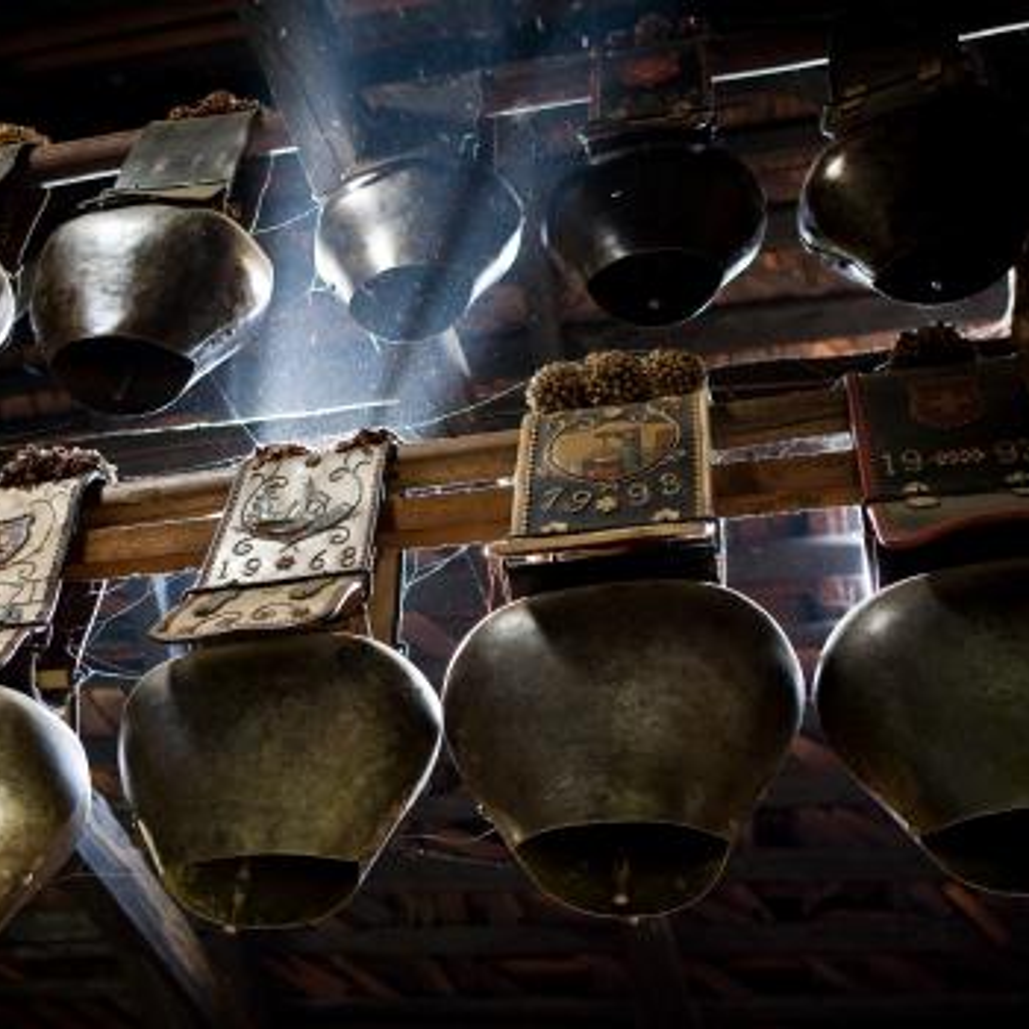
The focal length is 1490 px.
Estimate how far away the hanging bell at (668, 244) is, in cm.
216.6
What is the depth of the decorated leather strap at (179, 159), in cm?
247.1
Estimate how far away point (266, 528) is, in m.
1.828
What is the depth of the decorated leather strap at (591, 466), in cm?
177.7
